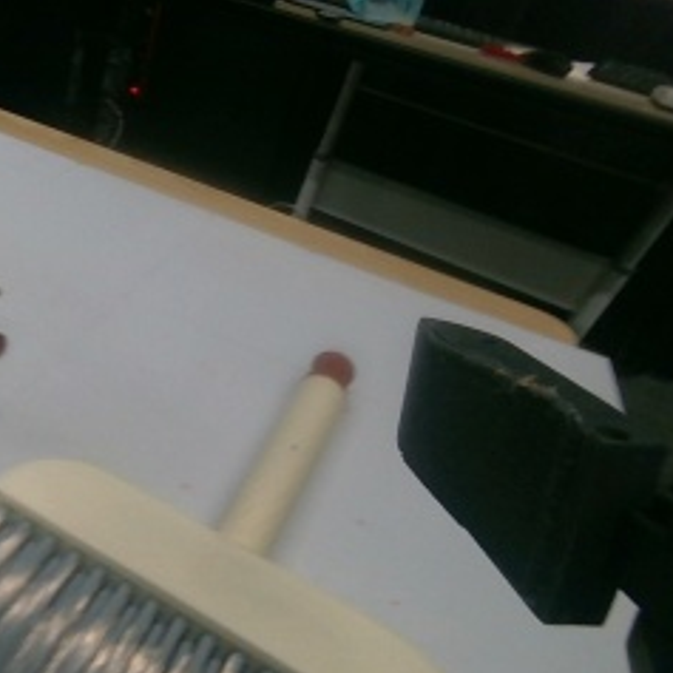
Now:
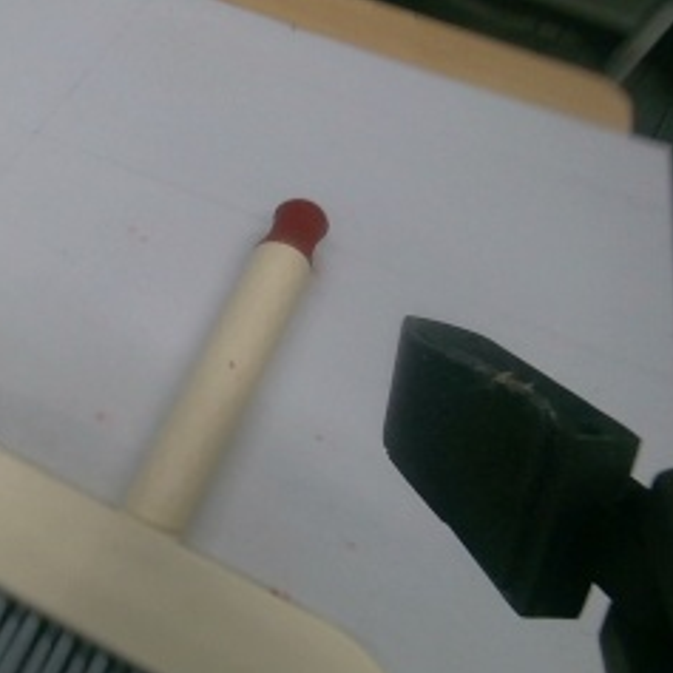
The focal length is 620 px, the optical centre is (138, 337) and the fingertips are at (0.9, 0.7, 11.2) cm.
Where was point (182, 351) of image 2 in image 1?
[247, 447]
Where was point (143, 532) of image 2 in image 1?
[238, 550]
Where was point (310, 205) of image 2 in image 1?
[341, 356]
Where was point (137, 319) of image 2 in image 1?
[211, 421]
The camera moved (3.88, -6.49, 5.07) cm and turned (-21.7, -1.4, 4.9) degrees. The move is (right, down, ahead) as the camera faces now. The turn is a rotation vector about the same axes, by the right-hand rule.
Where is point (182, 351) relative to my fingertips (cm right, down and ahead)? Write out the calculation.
In image 1: (247, 447)
Lens distortion: small
Without the rotation = (247, 447) rotated by (21.7, 1.4, -4.9) degrees = (263, 199)
Shift in y = 199 - 351 = -152 px
Pixels from centre = 199 - 337 = -138 px
Depth = (focal length × move down - pixels from centre × move ahead) / shift = (620 × (-6.49) - (-138) × 5.07) / (-152) = (-4023.8 - (-699.66)) / (-152) = -3324.14 / (-152) = 21.9 cm
Right of the camera = (x - centre x) × depth / focal length = (182 - 138) × 21.9 / 620 = 1.6 cm
Down from the camera = (y - centre y) × depth / focal length = (351 - 337) × 21.9 / 620 = 0.5 cm
From the fingertips = (right, down, depth) - fingertips = (1.6, 0.5, 21.9) - (0.9, 0.7, 11.2) = (0.7, -0.2, 10.7) cm
Between the fingers? no
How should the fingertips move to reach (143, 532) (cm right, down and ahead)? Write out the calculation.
In image 1: (238, 550)
Lens distortion: small
Without the rotation = (238, 550) rotated by (21.7, 1.4, -4.9) degrees = (255, 299)
Shift in y = 299 - 532 = -233 px
Pixels from centre = 299 - 337 = -38 px
Depth = (focal length × move down - pixels from centre × move ahead) / shift = (620 × (-6.49) - (-38) × 5.07) / (-233) = (-4023.8 - (-192.66)) / (-233) = -3831.14 / (-233) = 16.4 cm
Right of the camera = (x - centre x) × depth / focal length = (143 - 138) × 16.4 / 620 = 0.1 cm
Down from the camera = (y - centre y) × depth / focal length = (532 - 337) × 16.4 / 620 = 5.2 cm
From the fingertips = (right, down, depth) - fingertips = (0.1, 5.2, 16.4) - (0.9, 0.7, 11.2) = (-0.8, 4.5, 5.2) cm
Between the fingers? no
